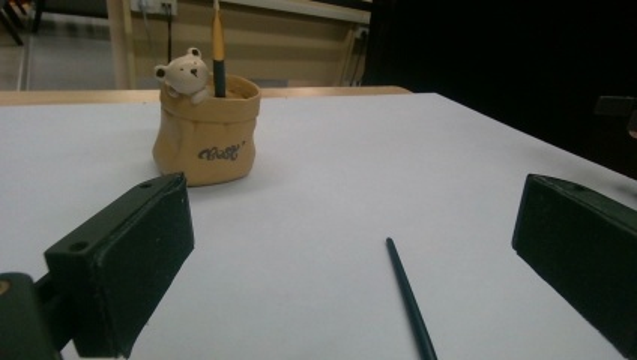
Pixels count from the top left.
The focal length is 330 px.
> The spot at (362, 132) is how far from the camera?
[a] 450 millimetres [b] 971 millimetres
[a]
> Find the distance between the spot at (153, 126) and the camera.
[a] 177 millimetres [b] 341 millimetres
[b]
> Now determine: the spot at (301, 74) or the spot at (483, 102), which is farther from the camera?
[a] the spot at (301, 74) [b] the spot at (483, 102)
[a]
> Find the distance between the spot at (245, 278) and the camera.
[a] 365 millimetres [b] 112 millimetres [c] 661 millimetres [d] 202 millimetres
[d]
